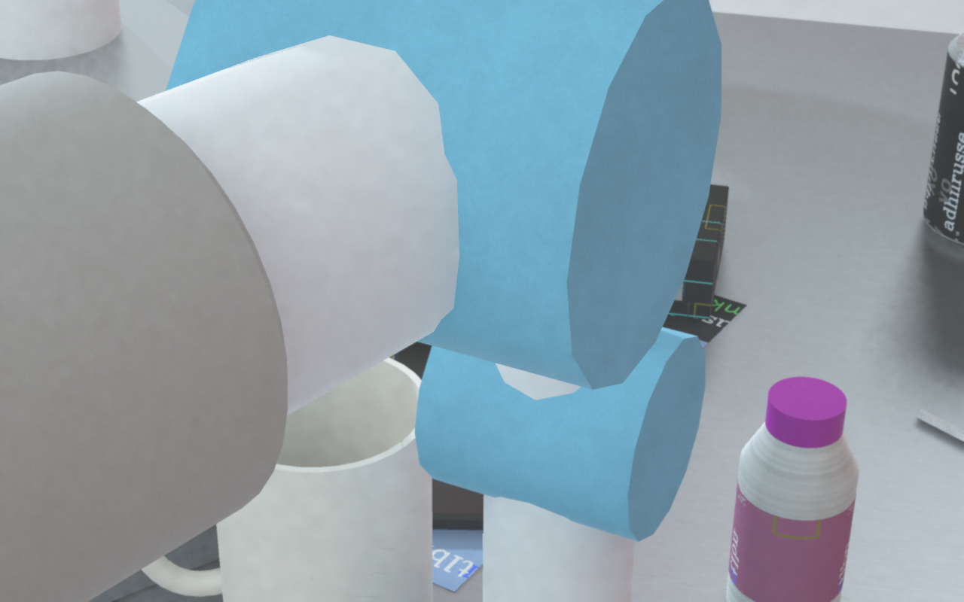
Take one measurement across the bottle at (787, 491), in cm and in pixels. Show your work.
Actual span: about 4.6 cm
Endpoints: (736, 486), (855, 498)
Span in the image = sqrt((855 - 736)^2 + (498 - 486)^2) = 120 px
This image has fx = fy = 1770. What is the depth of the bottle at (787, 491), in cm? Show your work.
Depth = focal length * actual span / span in the image = 1770 * 4.6 / 120 = 67.8 cm
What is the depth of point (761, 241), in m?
0.996
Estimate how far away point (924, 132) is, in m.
1.122
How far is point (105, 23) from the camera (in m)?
0.687
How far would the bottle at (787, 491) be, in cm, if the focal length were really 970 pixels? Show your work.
Depth = focal length * actual span / span in the image = 970 * 4.6 / 120 = 37.2 cm
